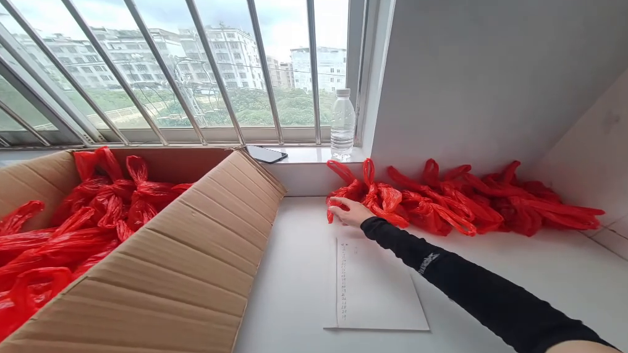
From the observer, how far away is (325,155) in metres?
0.733

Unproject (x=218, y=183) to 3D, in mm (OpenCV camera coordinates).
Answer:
(-171, 17, 371)

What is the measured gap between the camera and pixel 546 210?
38.9 cm

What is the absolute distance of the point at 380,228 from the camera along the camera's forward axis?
1.068ft

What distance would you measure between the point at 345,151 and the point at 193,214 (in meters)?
0.417

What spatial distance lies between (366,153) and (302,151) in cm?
22.4

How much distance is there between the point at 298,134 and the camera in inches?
30.53

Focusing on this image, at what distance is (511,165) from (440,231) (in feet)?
1.270

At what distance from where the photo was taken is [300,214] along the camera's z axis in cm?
55.3

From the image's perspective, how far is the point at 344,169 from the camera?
551mm

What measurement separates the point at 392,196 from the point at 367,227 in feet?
0.528

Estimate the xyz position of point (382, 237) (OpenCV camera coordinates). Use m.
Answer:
(0.121, 0.143, 0.325)

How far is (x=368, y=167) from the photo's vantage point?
1.793 ft

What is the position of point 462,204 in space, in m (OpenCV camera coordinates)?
(0.356, 0.088, 0.428)

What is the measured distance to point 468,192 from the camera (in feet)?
1.755

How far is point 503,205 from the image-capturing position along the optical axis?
0.484m
